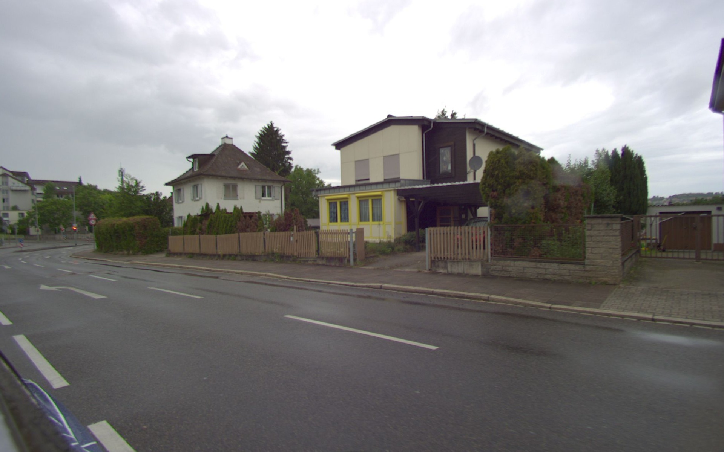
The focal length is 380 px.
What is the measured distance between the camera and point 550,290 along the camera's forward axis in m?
7.96

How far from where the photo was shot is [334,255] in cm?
1383

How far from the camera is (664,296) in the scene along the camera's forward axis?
6.87m

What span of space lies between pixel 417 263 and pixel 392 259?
1.71 m

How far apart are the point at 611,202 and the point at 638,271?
42.9 feet

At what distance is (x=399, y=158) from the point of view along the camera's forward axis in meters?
23.1

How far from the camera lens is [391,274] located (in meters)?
11.0

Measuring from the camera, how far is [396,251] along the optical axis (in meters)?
16.7

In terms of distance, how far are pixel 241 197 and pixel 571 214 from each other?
29.1 m

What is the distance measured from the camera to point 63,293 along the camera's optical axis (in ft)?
32.6

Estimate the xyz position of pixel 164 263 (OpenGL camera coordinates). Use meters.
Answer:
(-9.63, -1.90, -18.90)

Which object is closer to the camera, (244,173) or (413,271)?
(413,271)

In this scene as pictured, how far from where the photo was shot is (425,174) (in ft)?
74.4

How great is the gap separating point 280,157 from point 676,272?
60.1 m

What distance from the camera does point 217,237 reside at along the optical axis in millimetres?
20511

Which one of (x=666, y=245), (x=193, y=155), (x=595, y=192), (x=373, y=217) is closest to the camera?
(x=666, y=245)

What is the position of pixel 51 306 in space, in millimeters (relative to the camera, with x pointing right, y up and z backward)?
(-6586, -1713, -8134)

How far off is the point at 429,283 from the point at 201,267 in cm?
1061

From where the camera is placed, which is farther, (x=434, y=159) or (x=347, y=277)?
(x=434, y=159)

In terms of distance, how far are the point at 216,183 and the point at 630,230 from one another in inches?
1196

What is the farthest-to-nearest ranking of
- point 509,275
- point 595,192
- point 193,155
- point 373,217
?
1. point 193,155
2. point 373,217
3. point 595,192
4. point 509,275

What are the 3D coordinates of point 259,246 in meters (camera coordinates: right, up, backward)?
(-4.28, -0.96, -16.74)

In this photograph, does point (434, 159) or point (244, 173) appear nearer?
point (434, 159)
